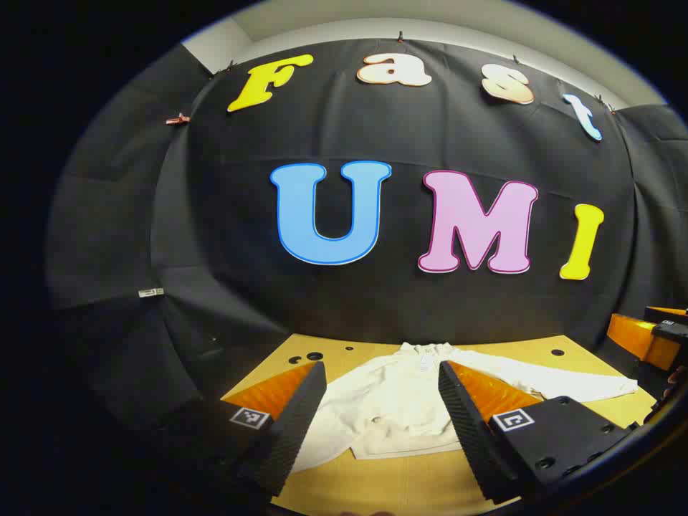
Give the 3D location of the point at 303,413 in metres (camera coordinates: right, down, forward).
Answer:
(-0.026, 0.091, 0.093)

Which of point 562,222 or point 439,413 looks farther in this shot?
point 562,222

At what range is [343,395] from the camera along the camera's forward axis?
439mm

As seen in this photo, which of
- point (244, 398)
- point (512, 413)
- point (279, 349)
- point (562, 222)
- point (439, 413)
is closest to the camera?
point (512, 413)

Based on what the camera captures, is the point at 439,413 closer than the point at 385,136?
Yes

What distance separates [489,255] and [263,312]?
75.8 cm

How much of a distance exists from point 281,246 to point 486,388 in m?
0.652

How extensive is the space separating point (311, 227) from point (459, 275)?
1.443 ft

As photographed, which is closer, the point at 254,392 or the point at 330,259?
the point at 254,392

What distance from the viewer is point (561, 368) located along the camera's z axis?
0.362 m

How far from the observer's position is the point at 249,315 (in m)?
0.763

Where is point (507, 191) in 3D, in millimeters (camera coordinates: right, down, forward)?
(425, -210, 473)

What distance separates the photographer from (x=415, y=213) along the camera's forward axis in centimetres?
56.4

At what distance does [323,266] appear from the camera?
662 mm

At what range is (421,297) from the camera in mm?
623

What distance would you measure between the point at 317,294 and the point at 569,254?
32.28 inches

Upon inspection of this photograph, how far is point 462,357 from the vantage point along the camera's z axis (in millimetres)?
553

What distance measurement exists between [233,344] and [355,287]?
51.8 cm

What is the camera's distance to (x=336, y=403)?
409 millimetres

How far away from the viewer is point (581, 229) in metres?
0.415

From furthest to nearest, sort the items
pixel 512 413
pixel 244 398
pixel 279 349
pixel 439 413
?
pixel 279 349, pixel 439 413, pixel 244 398, pixel 512 413

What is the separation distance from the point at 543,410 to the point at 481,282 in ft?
1.955

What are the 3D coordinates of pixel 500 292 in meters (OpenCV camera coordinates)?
(0.445, 0.113, 0.540)
